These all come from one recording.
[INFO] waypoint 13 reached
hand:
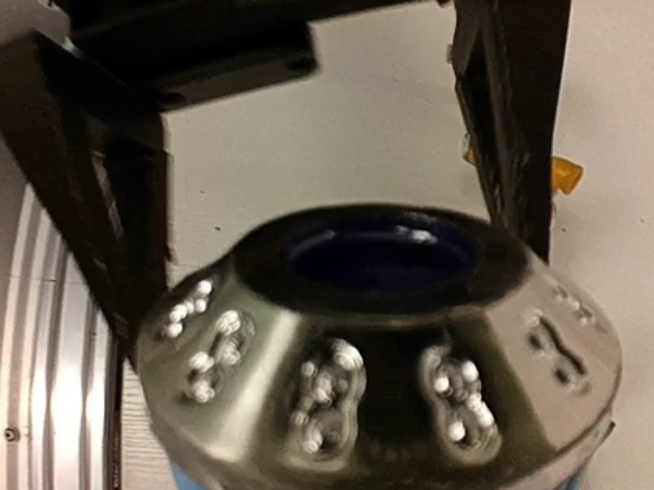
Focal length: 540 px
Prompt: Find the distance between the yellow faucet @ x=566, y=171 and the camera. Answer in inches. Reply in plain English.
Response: Measured from the camera, the yellow faucet @ x=566, y=171 is 11.8 inches away.

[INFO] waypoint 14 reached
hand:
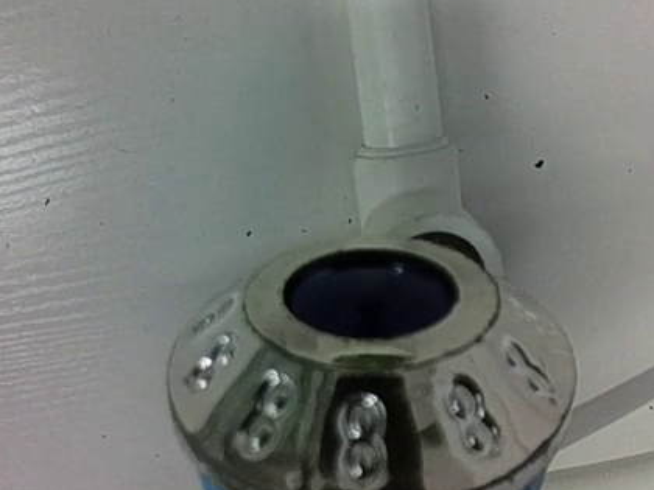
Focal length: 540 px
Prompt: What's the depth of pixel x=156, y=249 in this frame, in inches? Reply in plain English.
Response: The camera sees pixel x=156, y=249 at a depth of 6.6 inches.

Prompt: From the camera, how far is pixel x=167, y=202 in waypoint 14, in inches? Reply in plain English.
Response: Pixel x=167, y=202 in waypoint 14 sits 6.5 inches from the camera.

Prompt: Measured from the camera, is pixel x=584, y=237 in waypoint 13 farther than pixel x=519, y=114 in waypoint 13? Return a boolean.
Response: true

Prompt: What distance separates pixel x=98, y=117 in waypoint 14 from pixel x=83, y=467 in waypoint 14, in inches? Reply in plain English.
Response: distance from pixel x=98, y=117 in waypoint 14 to pixel x=83, y=467 in waypoint 14 is roughly 4.9 inches

